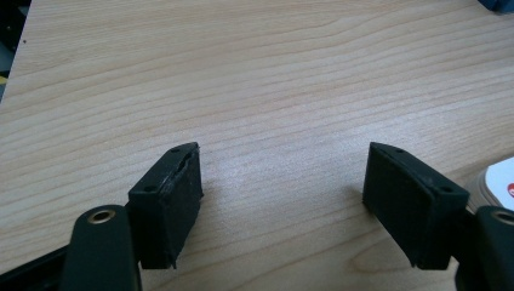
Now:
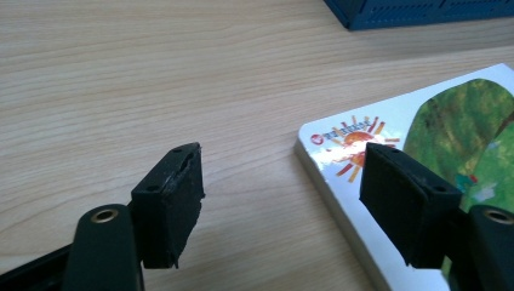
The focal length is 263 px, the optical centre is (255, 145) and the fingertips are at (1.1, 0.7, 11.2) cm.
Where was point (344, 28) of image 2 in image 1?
[489, 11]
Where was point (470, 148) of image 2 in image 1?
out of view
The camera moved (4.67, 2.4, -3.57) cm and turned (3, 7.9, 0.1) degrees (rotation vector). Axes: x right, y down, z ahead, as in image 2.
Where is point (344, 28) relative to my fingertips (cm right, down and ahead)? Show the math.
In image 1: (489, 11)
Lens distortion: small
Corrected for the turn = (489, 11) rotated by (-3, -7.9, -0.1) degrees = (426, 40)
Parallax in x = 426 − 344 = 82 px
Pixels from centre = 426 − 255 = 171 px
Depth = (focal length × move right − pixels from centre × move ahead) / parallax = (263 × 4.67 − 171 × (-3.57)) / 82 = (1228.21 − (-610.47)) / 82 = 1838.68 / 82 = 22.4 cm
Right of the camera = (x − centre x) × depth / focal length = (344 − 255) × 22.4 / 263 = 7.6 cm
Down from the camera = (y − centre y) × depth / focal length = (28 − 145) × 22.4 / 263 = -10.0 cm
From the fingertips = (right, down, depth) − fingertips = (7.6, -10.0, 22.4) − (1.1, 0.7, 11.2) = (6.5, -10.7, 11.2) cm
Between the fingers? no
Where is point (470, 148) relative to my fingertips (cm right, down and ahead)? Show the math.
In image 1: out of view, so can't triangulate
Estimated depth ≈ 15.3 cm
Right of the camera ≈ 12.7 cm
Down from the camera ≈ 0.2 cm
From the fingertips = (right, down, depth) − fingertips = (12.7, 0.2, 15.3) − (1.1, 0.7, 11.2) = (11.6, -0.5, 4.1) cm
Between the fingers? no
